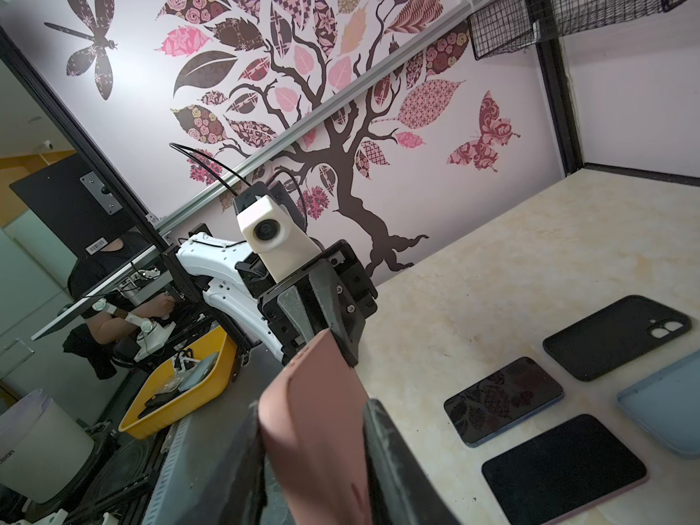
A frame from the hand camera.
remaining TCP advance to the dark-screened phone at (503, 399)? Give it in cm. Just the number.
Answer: 21.6
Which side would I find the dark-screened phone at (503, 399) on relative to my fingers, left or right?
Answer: right
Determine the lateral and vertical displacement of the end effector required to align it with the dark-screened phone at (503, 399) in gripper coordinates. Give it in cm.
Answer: right by 27.1, down by 27.5
